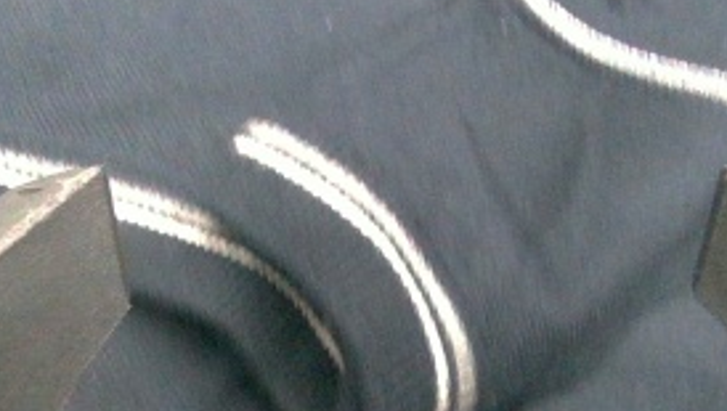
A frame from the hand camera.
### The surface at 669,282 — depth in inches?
~5.8 inches

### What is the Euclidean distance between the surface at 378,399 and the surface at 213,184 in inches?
~2.5 inches

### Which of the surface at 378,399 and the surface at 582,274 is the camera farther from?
the surface at 582,274

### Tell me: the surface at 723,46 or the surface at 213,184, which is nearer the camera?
the surface at 213,184

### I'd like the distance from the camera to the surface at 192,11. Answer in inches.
~7.0 inches

